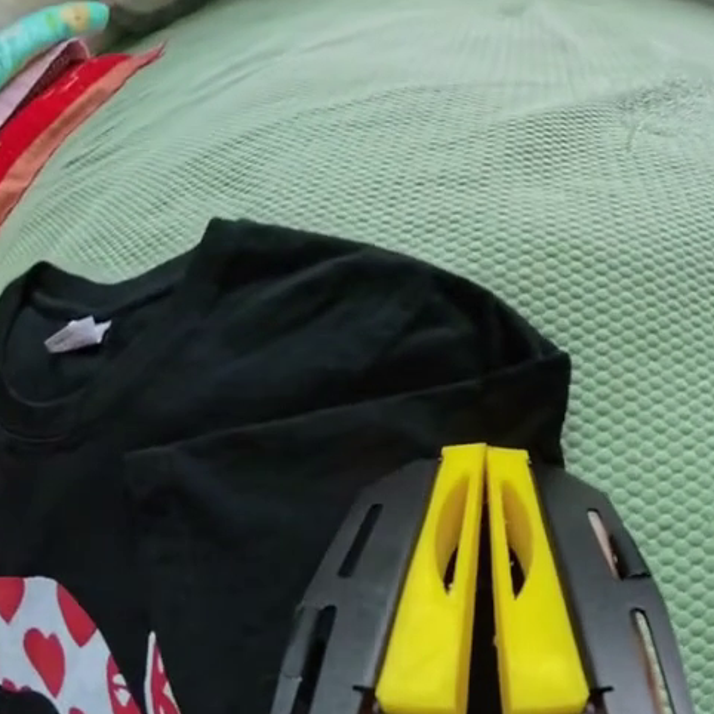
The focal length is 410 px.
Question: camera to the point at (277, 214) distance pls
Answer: About 26.6 cm.

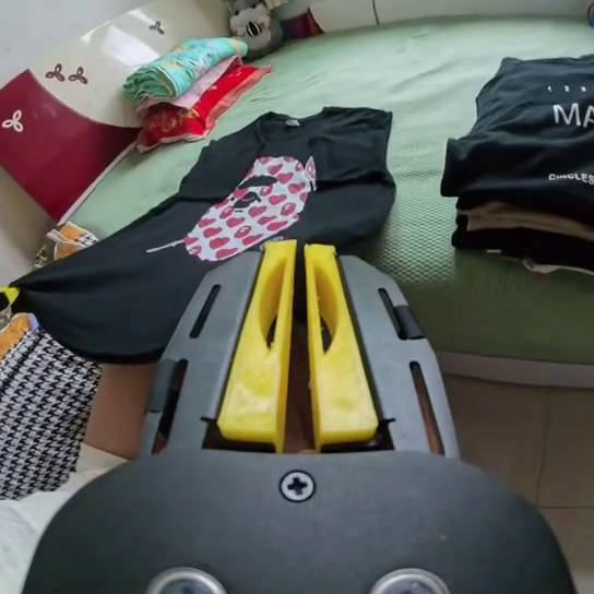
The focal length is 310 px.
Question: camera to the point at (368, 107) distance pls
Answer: About 69.6 cm.

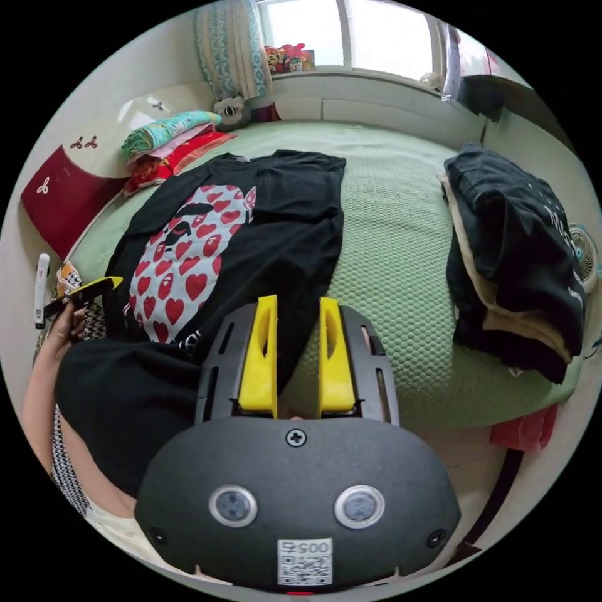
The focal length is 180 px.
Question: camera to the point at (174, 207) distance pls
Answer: About 30.2 cm.

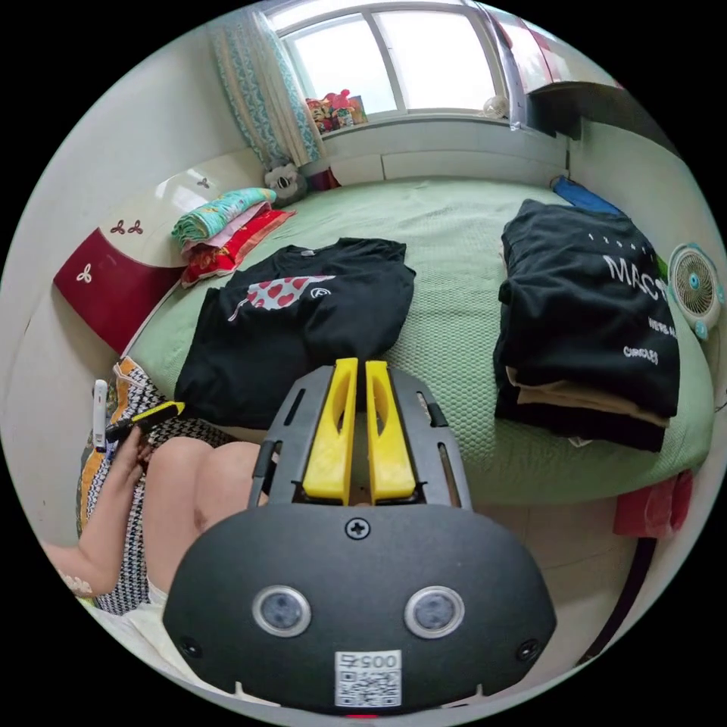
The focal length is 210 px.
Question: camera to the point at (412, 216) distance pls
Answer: About 60.3 cm.

